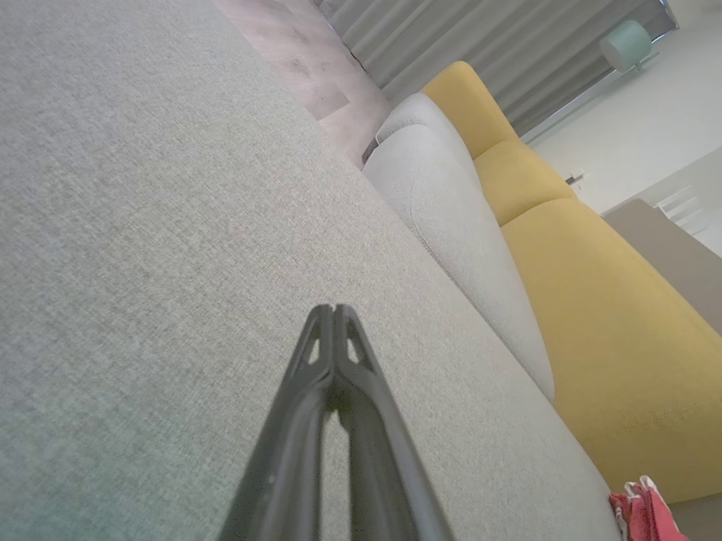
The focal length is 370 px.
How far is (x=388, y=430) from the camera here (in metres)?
0.066

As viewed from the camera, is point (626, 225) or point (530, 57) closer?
point (626, 225)

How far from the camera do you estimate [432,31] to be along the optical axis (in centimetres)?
322.0

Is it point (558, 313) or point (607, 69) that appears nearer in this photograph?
point (558, 313)

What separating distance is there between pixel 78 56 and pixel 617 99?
343.8 cm

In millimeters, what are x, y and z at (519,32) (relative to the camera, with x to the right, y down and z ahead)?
(1301, -1966, 3158)

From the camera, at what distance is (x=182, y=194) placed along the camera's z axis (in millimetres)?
169

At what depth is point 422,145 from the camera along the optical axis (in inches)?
45.99

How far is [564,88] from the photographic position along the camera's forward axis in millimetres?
3315

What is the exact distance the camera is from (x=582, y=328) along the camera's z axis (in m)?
0.979

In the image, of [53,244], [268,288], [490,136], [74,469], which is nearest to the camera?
[74,469]

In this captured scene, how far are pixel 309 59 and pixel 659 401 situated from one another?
213.0cm

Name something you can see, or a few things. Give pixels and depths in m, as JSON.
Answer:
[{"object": "garment", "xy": [643, 514], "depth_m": 0.460}]

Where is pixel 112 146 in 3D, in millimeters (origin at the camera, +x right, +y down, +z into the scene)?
(-109, -55, 153)

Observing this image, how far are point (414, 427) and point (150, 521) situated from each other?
0.492 feet

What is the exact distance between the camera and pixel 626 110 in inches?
99.12

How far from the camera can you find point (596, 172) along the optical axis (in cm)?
217.8

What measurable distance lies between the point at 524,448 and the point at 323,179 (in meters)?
0.288
